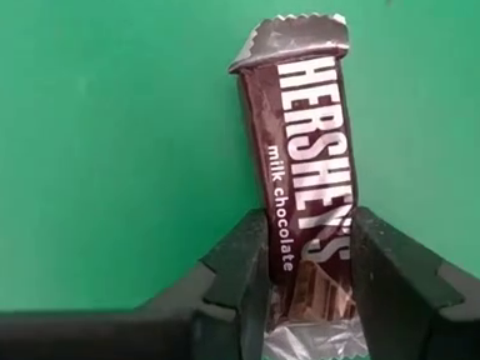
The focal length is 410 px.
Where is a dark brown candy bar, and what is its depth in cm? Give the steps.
Pixel: (286, 64)
Edge pixels: (286, 16), (305, 320)
Span in pixels = √((305 - 286)² + (320 - 16)²) = 305 px
Real span ≈ 7.2 cm
Distance = focal length × real span / span in pixels = 410 × 7.2 / 305 = 9.7 cm
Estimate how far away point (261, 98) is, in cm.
9.4
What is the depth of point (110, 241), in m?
0.118
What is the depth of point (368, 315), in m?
0.091
